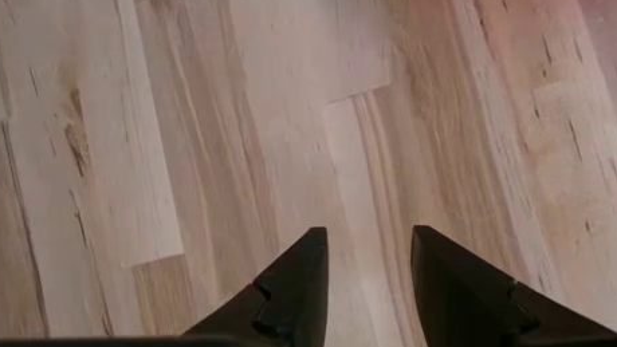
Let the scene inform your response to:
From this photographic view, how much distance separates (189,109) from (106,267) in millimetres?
98

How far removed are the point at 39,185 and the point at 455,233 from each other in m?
0.23

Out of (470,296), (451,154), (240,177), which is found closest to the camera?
(470,296)

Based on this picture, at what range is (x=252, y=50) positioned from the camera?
9.26 inches

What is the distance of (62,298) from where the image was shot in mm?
250

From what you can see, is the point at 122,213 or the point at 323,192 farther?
the point at 122,213

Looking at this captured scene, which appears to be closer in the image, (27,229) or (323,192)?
(323,192)

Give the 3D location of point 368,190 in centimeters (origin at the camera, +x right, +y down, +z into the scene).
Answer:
(3.0, 0.9, 21.7)

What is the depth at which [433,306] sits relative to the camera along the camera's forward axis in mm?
86

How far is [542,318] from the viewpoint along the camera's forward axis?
0.198ft

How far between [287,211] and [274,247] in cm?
2.0

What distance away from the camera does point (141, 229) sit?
24.2 cm

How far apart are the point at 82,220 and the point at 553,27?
267 millimetres

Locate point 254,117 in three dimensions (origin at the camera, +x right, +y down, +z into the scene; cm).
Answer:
(-2.8, -3.0, 23.2)

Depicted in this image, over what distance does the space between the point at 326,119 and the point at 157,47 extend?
0.346 ft

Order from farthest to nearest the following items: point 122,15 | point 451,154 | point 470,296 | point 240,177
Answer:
point 122,15 > point 240,177 > point 451,154 > point 470,296

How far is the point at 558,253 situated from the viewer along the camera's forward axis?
0.20 m

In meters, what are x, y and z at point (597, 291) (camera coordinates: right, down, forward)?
(0.132, 0.054, 0.191)

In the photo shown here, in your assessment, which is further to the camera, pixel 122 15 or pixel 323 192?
pixel 122 15

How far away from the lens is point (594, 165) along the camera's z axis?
194 mm

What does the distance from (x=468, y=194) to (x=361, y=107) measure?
0.07 meters

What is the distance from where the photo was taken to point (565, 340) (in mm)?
45

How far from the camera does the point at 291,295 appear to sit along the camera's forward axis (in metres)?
0.07
